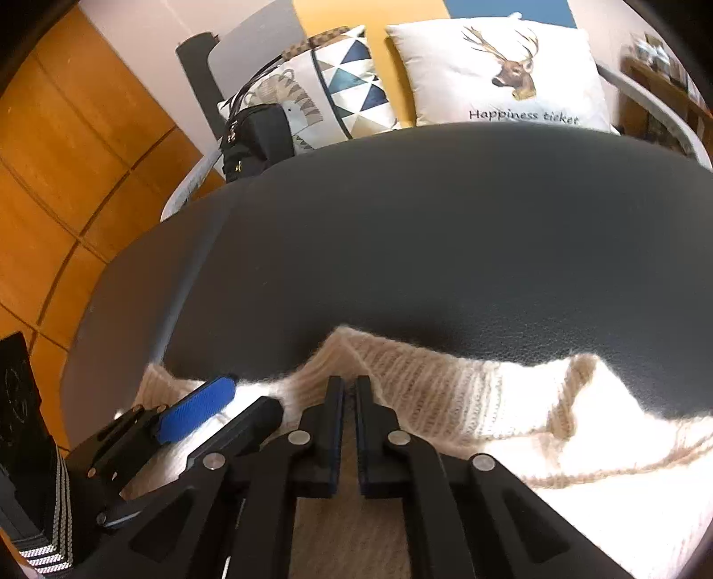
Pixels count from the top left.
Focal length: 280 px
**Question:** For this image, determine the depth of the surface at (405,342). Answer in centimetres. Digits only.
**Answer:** 13.2

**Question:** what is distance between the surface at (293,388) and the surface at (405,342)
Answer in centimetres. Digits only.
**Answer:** 6.0

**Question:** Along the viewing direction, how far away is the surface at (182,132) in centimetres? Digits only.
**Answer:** 98.4

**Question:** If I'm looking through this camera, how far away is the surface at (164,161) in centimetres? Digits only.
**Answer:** 93.1

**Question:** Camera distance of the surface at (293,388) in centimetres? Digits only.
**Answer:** 13.1

